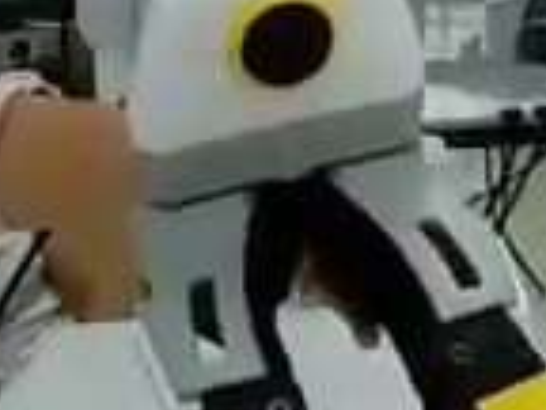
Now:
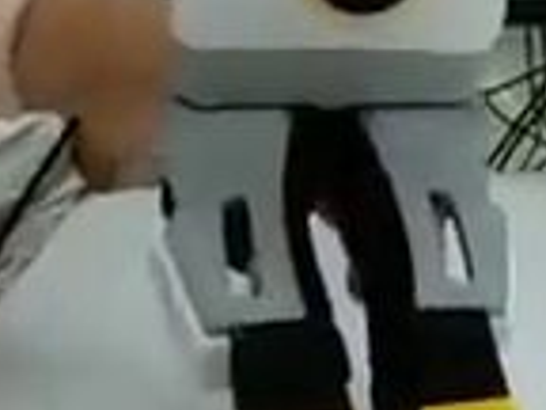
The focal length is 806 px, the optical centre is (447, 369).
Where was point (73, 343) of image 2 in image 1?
out of view
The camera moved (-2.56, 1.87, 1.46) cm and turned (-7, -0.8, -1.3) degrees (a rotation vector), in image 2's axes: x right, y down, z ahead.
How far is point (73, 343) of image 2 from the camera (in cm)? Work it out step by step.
Same point in image 1: out of view, so can't triangulate
Depth by eye ≈ 34.0 cm
